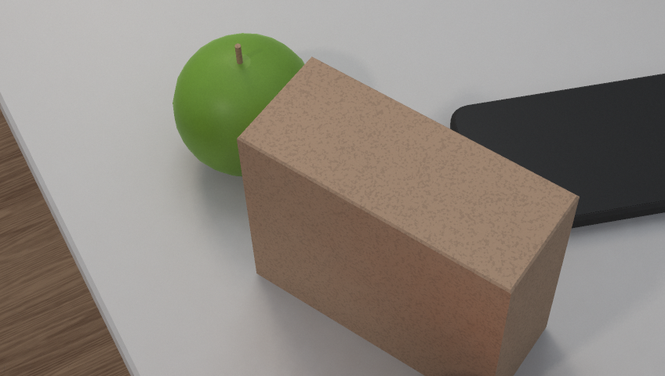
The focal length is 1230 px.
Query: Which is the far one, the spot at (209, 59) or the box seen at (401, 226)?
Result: the spot at (209, 59)
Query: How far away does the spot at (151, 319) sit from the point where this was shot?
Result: roughly 50.7 centimeters
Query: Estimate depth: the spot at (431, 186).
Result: roughly 42.4 centimeters
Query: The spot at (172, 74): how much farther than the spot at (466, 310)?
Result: roughly 15.3 centimeters
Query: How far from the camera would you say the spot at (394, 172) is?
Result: roughly 42.7 centimeters
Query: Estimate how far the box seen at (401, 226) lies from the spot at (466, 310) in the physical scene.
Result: roughly 3.9 centimeters
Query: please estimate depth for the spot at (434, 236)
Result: roughly 41.2 centimeters
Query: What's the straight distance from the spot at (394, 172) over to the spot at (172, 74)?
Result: roughly 18.8 centimeters
